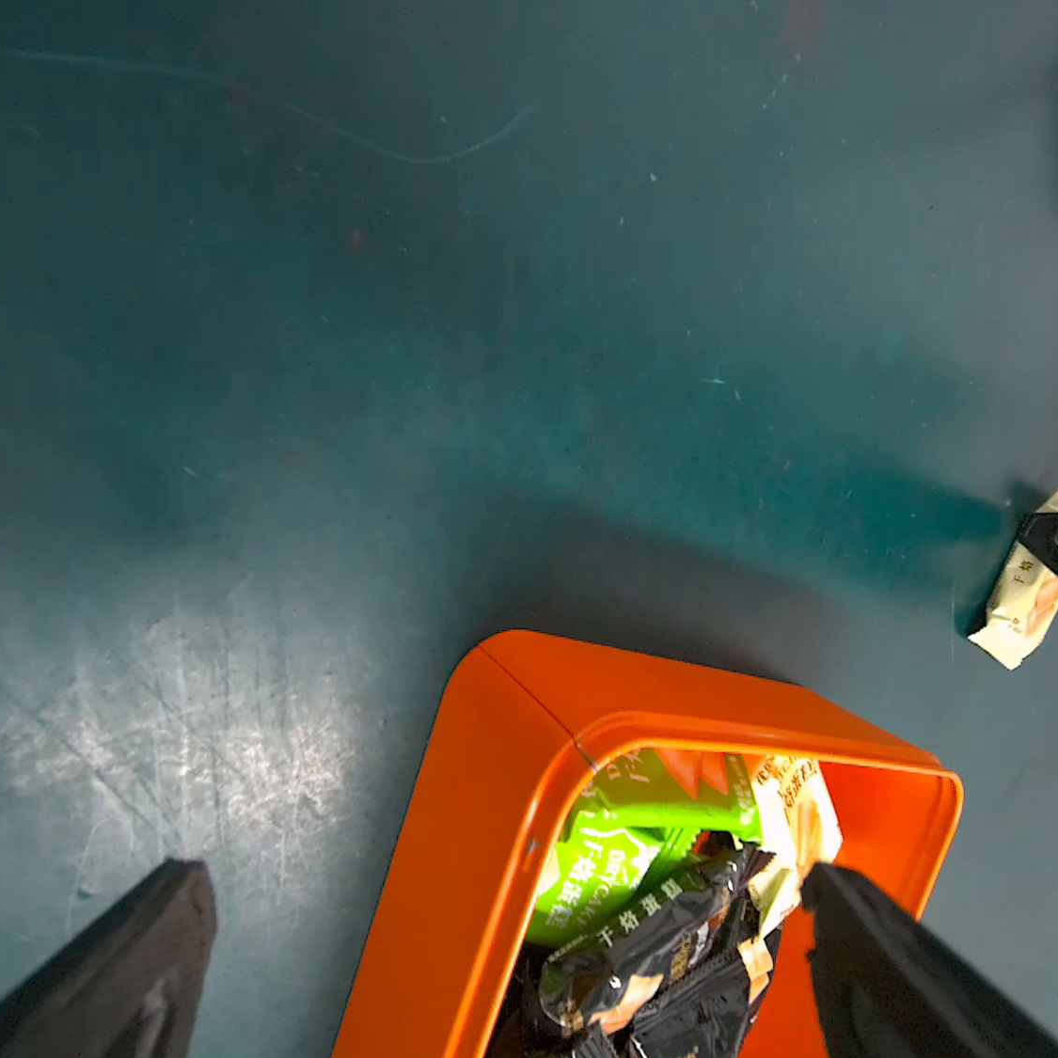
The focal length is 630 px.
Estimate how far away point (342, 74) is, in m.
0.131
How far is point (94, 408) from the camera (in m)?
0.125
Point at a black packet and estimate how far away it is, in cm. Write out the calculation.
Location: (615, 966)
Endpoints: (537, 1023), (744, 885)
Size in pixels = √((744 − 537)² + (1023 − 885)²) = 249 px
Actual size ≈ 7.3 cm
Depth = focal length × actual size / size in pixels = 630 × 7.3 / 249 = 18.5 cm
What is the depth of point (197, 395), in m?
0.133
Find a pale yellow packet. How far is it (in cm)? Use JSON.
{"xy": [1029, 593], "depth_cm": 30.1}
